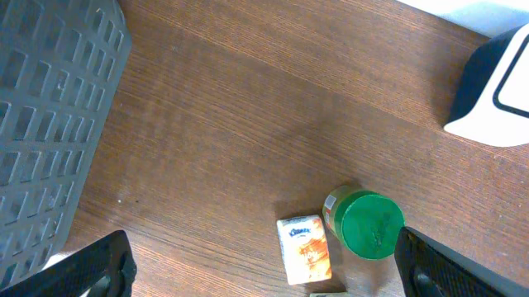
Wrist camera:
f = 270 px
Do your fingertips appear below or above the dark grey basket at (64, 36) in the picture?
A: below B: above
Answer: A: below
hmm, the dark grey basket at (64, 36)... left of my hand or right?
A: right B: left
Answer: B: left
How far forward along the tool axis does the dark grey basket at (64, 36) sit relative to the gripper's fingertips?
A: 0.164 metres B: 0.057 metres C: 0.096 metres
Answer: A: 0.164 metres
